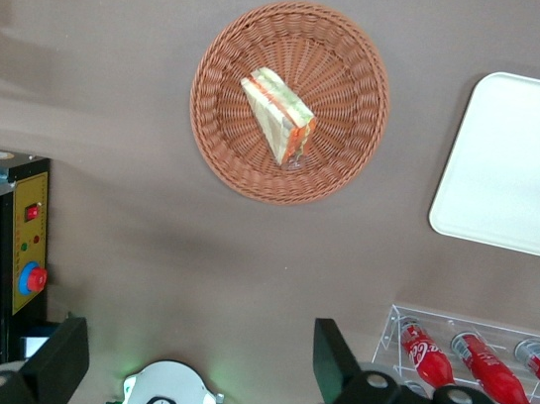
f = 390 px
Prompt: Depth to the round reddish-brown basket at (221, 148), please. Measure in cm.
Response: 62.2 centimetres.

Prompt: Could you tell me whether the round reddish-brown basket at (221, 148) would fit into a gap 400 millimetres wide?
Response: Yes.

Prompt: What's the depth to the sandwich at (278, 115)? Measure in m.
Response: 0.516 metres.

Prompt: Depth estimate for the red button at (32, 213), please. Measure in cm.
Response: 63.9 centimetres.

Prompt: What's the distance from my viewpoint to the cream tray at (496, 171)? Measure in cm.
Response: 61.1 centimetres.

